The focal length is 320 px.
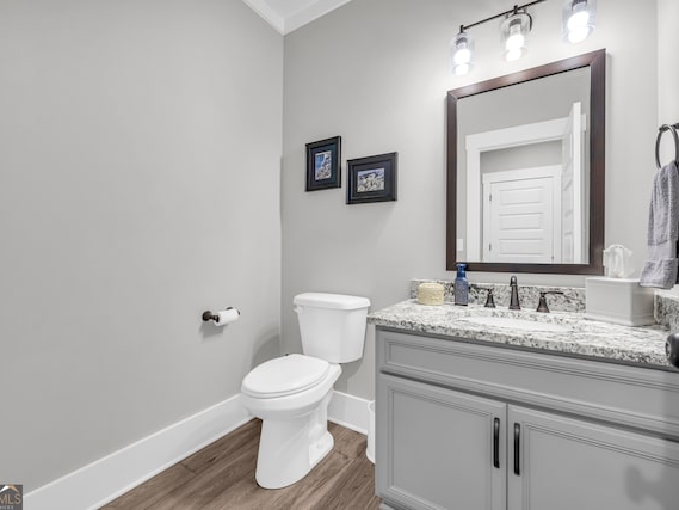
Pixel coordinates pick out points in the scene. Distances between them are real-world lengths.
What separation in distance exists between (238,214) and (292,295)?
672 millimetres

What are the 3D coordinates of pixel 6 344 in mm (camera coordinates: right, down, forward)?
(-1190, 320, 1089)

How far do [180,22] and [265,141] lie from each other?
751 mm

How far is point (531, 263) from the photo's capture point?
1483mm

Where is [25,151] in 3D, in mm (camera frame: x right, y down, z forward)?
(-1152, -381, 1120)

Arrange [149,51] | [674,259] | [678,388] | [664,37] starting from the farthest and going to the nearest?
1. [149,51]
2. [664,37]
3. [674,259]
4. [678,388]

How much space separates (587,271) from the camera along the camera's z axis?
1364 mm

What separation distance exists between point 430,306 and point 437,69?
48.8 inches

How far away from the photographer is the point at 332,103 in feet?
6.70

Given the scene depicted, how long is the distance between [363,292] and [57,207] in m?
1.49

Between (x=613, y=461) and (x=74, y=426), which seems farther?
(x=74, y=426)

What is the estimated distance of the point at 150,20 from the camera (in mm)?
1501

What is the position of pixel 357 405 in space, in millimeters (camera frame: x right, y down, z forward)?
(107, 916, 1935)

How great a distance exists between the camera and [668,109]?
1.16 meters

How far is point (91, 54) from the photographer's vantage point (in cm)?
129

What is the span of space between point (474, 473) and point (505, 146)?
137 centimetres

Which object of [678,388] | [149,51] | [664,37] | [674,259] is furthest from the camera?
[149,51]

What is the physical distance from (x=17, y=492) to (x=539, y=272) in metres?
2.24

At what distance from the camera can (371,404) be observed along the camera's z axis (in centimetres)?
181

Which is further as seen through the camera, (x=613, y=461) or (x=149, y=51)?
(x=149, y=51)

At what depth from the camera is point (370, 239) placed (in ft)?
6.23

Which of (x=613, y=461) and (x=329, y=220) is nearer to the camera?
(x=613, y=461)

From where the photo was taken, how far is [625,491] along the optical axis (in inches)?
34.3
